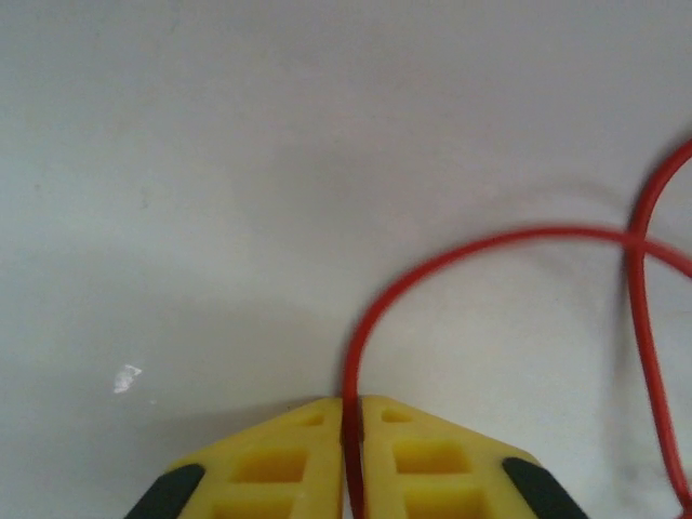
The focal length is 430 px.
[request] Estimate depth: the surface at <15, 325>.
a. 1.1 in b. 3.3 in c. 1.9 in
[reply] b
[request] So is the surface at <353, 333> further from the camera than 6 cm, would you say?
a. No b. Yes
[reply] b
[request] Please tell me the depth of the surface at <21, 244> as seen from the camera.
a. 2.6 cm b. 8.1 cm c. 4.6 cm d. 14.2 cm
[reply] b
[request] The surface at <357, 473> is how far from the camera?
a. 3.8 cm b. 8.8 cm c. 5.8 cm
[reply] b
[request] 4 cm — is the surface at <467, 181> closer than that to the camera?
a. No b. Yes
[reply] a
